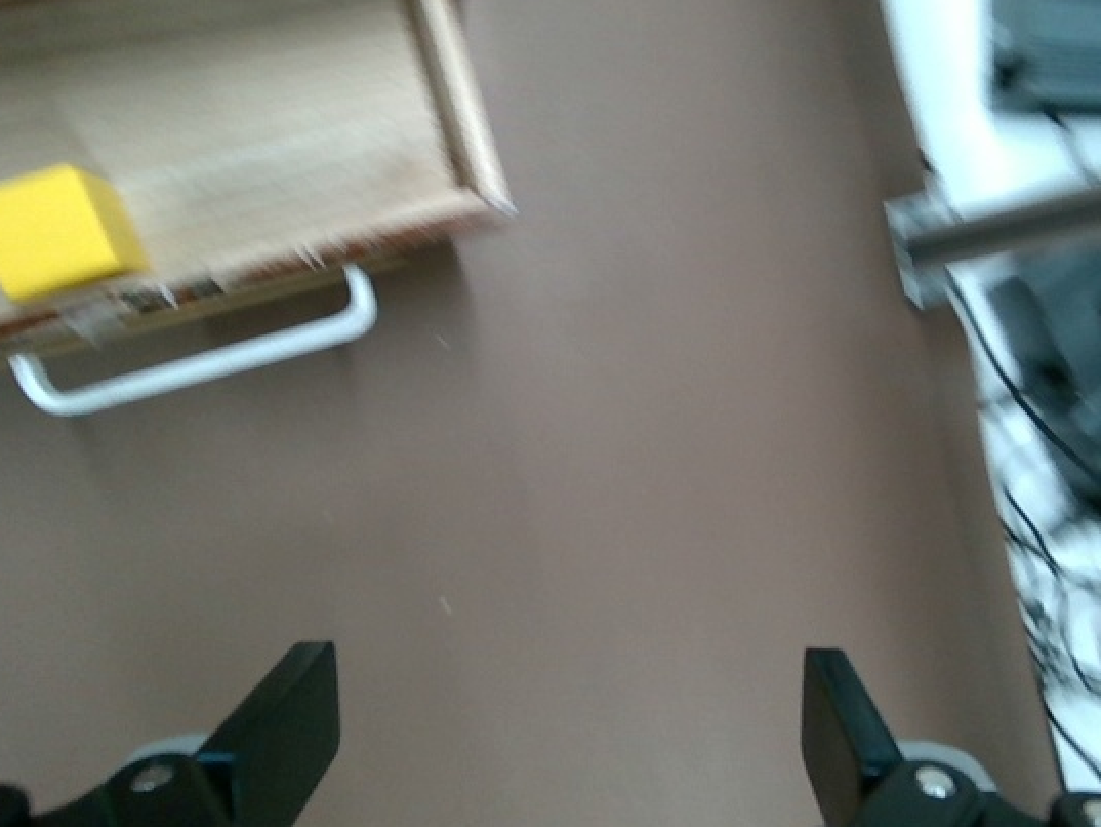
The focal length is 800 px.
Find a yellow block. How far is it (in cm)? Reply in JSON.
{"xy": [54, 230], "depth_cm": 35.7}
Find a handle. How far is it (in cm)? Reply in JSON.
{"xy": [345, 325], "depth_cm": 41.2}
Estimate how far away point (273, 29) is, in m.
0.42
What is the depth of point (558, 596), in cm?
59.0
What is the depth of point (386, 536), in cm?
56.0
